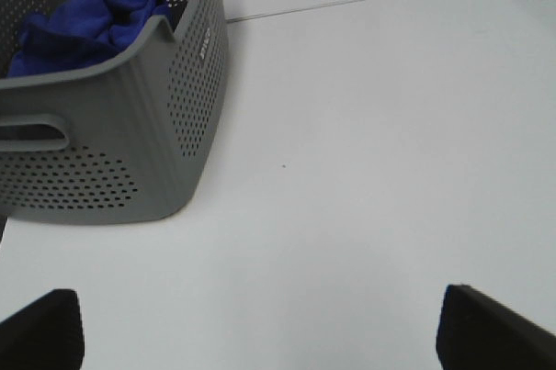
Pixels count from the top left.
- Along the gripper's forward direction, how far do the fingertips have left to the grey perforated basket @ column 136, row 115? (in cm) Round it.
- about 26 centimeters
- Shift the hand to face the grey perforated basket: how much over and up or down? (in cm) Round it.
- left 9 centimeters; up 1 centimeter
